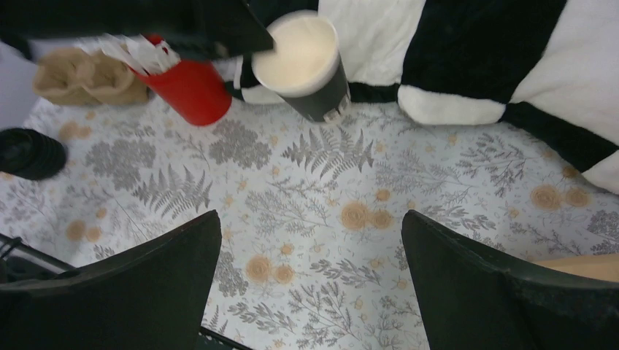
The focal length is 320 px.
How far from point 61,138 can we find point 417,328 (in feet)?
2.48

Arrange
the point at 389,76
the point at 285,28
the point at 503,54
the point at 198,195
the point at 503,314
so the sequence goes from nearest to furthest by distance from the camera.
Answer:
the point at 503,314 → the point at 285,28 → the point at 503,54 → the point at 389,76 → the point at 198,195

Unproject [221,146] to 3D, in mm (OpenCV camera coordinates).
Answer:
(-166, -58, 576)

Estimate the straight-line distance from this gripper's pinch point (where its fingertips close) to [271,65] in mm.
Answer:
228

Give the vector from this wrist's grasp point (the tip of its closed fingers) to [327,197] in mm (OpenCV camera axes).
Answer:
(25, 13, 365)

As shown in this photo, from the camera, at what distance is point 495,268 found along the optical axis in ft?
0.26

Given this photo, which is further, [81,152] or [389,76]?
[81,152]

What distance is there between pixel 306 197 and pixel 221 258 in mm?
169

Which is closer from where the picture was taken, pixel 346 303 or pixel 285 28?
pixel 285 28

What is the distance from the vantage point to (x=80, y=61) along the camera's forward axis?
60.7 cm

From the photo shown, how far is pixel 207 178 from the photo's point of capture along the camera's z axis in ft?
1.84

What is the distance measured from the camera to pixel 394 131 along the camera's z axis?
0.53 meters

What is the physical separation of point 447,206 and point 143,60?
1.589ft

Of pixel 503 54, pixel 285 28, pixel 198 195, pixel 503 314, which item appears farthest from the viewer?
pixel 198 195

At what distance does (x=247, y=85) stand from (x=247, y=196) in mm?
188

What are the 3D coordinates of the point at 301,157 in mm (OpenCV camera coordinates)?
(-20, -36, 544)

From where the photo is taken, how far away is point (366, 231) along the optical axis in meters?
0.49

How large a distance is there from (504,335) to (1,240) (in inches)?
32.11

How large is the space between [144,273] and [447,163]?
0.49m

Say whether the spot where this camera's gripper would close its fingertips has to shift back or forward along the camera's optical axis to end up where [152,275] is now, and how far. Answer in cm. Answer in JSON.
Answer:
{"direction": "back", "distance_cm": 6.2}

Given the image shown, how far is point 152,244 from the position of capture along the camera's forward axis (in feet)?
0.34

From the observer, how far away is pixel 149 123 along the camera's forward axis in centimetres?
61.9

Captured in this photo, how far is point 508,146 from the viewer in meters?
0.49

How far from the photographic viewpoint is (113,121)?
0.64 meters

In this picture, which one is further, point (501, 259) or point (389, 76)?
point (389, 76)

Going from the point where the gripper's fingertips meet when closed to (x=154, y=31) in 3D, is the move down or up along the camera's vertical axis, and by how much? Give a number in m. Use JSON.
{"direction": "up", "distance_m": 0.133}

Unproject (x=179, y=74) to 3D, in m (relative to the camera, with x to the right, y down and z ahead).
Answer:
(-0.197, -0.155, 0.466)
